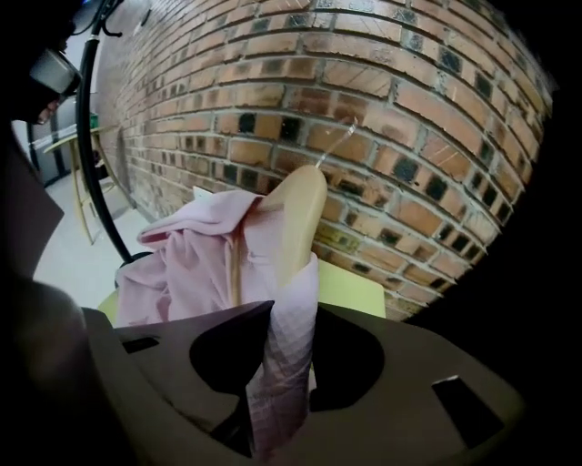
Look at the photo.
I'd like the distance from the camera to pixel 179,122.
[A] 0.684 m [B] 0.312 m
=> [B]
